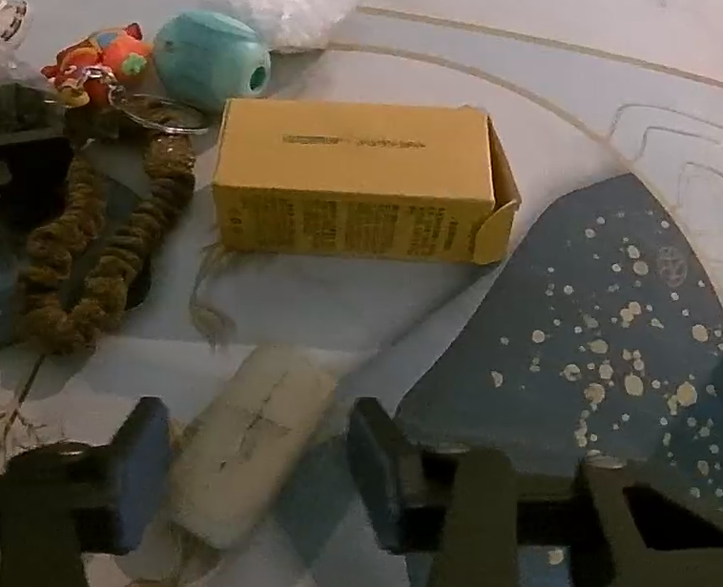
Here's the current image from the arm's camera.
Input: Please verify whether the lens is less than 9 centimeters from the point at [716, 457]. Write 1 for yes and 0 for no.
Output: 0
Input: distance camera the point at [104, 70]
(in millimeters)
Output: About 191 millimeters.
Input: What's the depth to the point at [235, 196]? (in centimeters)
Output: It's roughly 16.5 centimeters from the lens.
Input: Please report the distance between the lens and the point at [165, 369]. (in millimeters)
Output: The camera is 172 millimeters from the point at [165, 369].
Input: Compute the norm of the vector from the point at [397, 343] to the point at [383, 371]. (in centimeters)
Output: Close to 0.8 centimeters.
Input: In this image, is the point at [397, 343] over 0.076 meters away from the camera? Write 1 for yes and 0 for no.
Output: 1
